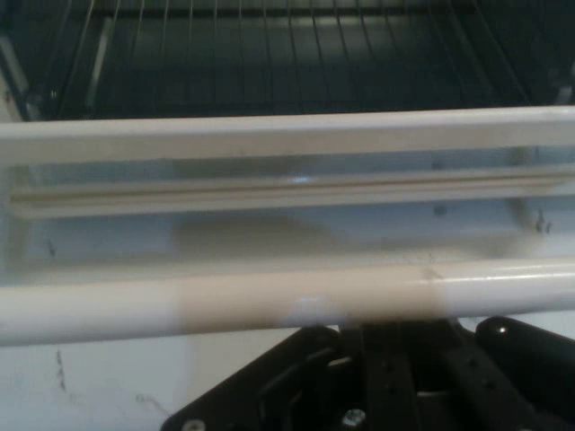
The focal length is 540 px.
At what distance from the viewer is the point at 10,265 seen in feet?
1.295

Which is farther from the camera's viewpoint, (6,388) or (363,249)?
(363,249)

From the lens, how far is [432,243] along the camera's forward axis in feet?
1.370

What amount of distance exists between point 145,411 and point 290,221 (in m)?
0.174

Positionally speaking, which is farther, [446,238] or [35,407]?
[446,238]

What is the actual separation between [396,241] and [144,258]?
191 millimetres

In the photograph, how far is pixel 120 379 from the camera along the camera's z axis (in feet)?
1.129

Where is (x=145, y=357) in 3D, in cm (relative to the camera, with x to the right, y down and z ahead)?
(-9.2, 9.3, 35.3)

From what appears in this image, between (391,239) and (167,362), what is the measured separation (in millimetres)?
187

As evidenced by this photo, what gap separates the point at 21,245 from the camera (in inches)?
15.99

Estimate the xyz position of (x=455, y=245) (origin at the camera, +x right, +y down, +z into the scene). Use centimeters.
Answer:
(12.7, 2.4, 41.7)

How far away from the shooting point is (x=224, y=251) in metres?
0.409

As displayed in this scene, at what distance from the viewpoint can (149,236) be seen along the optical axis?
1.365ft

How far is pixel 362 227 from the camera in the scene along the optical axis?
42.7cm

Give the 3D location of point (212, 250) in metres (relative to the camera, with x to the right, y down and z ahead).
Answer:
(-0.057, 0.027, 0.409)

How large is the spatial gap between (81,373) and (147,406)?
49 mm

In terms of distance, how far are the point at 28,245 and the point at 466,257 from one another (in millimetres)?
327

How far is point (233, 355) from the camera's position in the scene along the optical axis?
35.5 cm

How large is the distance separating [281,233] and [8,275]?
19.8 cm

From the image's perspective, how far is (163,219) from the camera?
1.403 feet
